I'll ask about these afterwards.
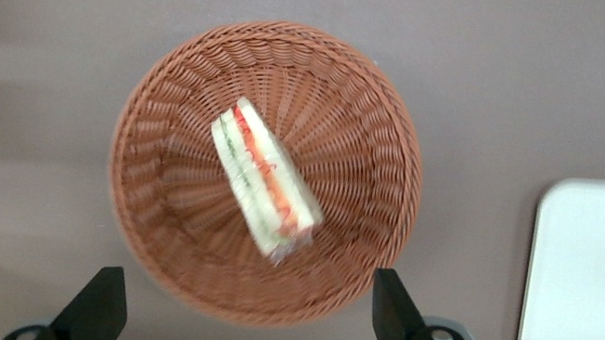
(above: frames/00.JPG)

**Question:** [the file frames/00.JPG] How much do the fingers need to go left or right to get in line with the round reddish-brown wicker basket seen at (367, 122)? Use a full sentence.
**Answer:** The lateral move that lines the hand up with the round reddish-brown wicker basket seen at (367, 122) is 97 mm to the right.

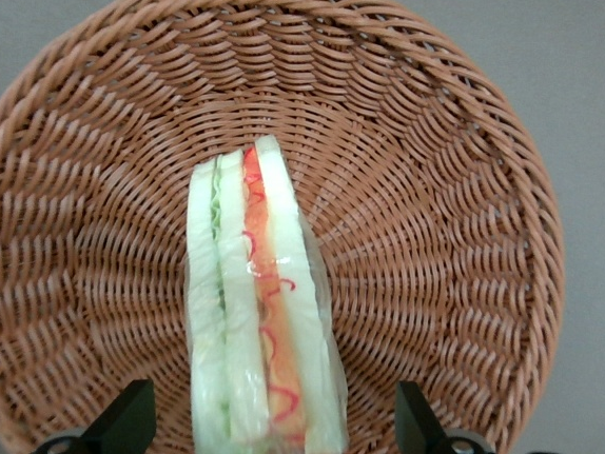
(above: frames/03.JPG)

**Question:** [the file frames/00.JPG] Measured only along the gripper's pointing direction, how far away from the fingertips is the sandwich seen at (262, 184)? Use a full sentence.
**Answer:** Depth-wise, along the approach, the sandwich seen at (262, 184) lies in front of the fingers by 181 mm.

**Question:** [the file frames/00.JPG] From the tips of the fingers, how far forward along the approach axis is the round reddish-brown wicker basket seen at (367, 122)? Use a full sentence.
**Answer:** The along-axis distance from the fingertips to the round reddish-brown wicker basket seen at (367, 122) works out to 265 mm.

